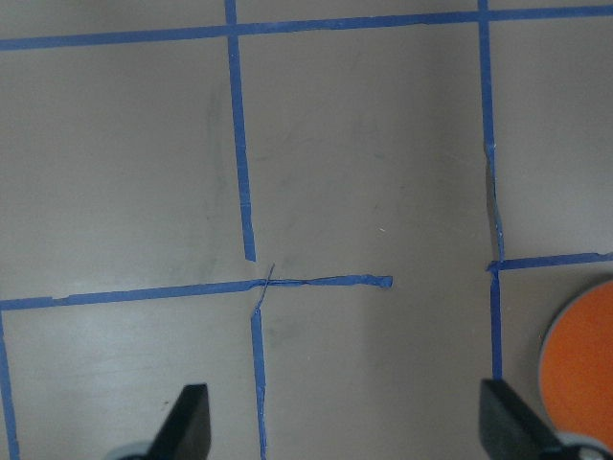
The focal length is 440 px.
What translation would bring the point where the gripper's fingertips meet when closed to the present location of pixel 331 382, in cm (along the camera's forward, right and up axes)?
(28.2, 0.9, -9.5)

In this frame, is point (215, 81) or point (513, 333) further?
point (513, 333)

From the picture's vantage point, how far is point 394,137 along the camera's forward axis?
42.3 cm

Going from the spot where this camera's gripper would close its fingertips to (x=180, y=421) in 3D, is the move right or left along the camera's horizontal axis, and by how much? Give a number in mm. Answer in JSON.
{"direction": "left", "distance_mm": 46}

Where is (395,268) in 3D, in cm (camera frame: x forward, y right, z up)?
(43.4, 8.1, -4.1)

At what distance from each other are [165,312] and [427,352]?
26.1 cm

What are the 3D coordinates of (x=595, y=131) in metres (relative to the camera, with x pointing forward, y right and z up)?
(0.432, 0.277, 0.093)

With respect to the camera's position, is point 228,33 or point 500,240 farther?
point 500,240

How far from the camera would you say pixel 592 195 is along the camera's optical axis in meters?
0.44

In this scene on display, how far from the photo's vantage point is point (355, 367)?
44.1 cm

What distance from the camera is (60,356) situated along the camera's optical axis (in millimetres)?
426

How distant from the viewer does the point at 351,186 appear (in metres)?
0.42

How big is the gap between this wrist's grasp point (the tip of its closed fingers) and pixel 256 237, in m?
0.28

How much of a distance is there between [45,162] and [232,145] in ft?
0.57

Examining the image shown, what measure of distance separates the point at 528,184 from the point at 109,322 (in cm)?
42.8

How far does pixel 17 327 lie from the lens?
42.1 centimetres

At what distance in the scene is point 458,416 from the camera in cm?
45.1

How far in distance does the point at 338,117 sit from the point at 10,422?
0.44 m

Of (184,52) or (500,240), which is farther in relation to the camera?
(500,240)

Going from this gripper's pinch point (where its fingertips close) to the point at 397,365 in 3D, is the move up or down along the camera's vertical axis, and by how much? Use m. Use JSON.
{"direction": "down", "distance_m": 0.079}

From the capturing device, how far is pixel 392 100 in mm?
420

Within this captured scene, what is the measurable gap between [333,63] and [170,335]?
0.994ft

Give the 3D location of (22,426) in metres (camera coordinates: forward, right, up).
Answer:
(0.430, -0.284, -0.196)

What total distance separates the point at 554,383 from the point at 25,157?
1.809 feet

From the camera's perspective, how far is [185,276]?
0.42 meters
